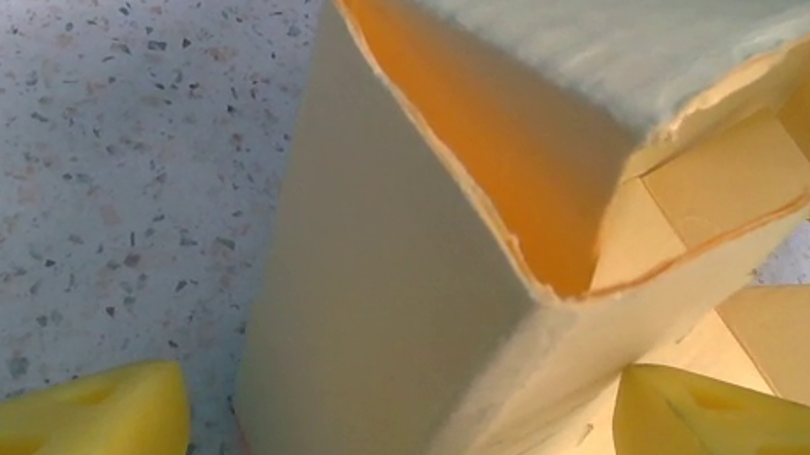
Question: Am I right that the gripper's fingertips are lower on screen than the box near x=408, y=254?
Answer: yes

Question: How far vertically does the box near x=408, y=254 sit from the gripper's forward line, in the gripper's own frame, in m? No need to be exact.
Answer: up by 0.03

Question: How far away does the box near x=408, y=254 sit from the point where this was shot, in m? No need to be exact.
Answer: 0.07

